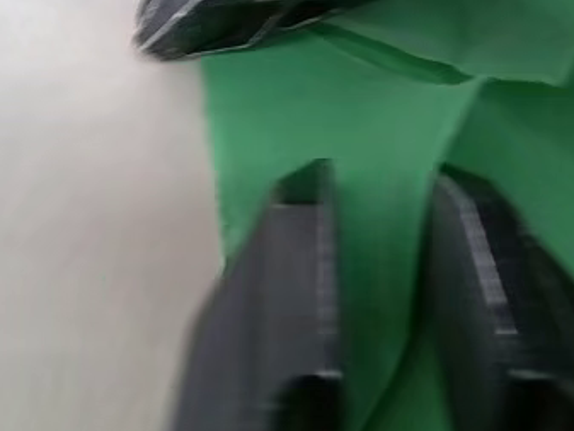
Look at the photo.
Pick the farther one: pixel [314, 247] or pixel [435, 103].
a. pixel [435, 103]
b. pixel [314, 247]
a
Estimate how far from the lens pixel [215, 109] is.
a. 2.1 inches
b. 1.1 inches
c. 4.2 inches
c
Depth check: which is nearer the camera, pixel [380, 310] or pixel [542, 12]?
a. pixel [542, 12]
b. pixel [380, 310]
b
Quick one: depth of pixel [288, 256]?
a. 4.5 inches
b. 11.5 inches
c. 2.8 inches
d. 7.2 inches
c
